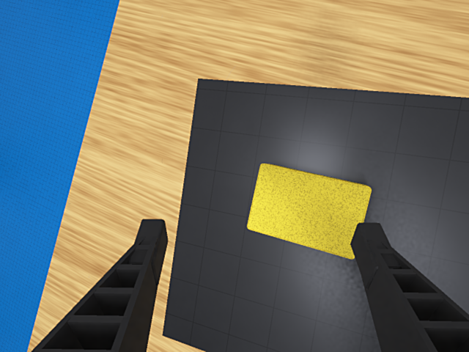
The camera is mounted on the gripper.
### Which one is the hand closer to, the sponge or the surface at column 161, row 189? Use a full sentence.
Of the sponge and the surface at column 161, row 189, the manipulator's fingertips sit nearer to the sponge.

### distance from fingertips to the surface at column 377, row 114? Use a full sentence.
The surface at column 377, row 114 is located 250 millimetres from the end effector's fingertips.

### Checking: how far is the surface at column 275, row 158 from my camera right now? Use a full sentence.
From the lens, the surface at column 275, row 158 is about 348 millimetres away.

### Lateral shift needed to align the end effector with the surface at column 275, row 158? Use a full sentence.
Relative to the jaws, the side-to-side position of the surface at column 275, row 158 is 33 millimetres right.

